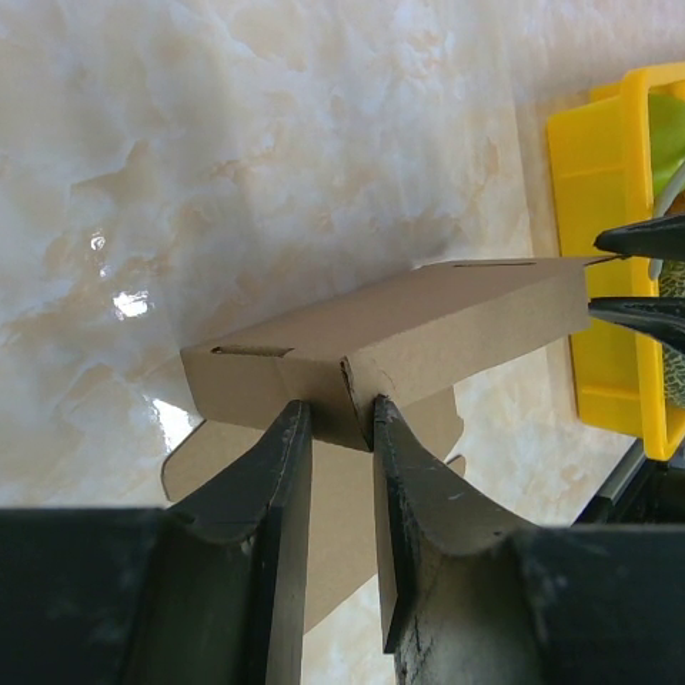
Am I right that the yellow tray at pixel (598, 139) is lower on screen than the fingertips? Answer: no
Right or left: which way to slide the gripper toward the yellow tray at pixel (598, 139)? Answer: right
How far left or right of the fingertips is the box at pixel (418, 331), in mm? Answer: 21 millimetres right
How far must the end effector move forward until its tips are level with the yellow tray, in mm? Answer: 222 millimetres
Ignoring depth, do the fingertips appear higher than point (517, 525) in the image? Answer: yes
